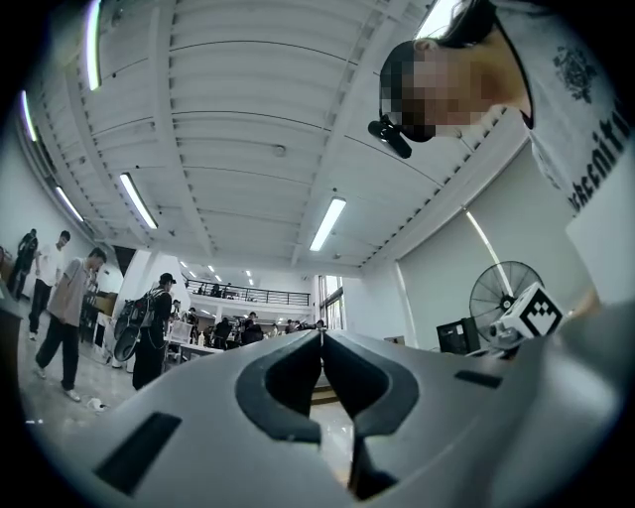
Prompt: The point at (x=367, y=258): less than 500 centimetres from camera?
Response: yes

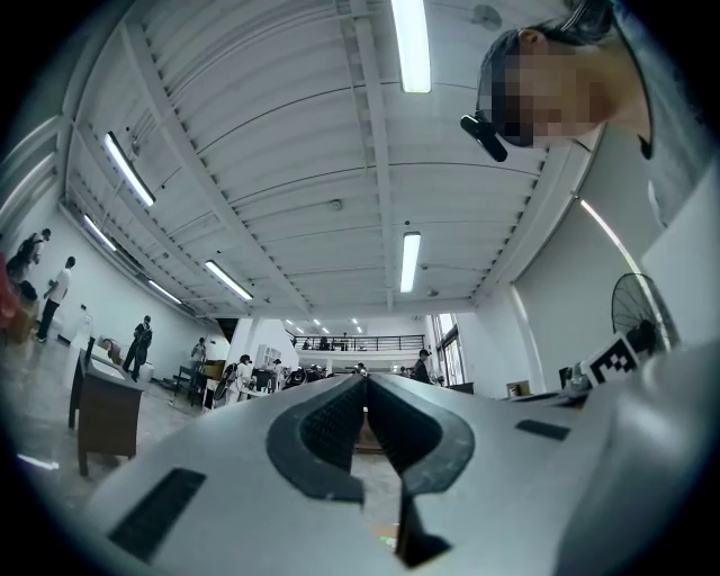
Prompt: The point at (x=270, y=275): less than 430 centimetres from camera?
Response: yes

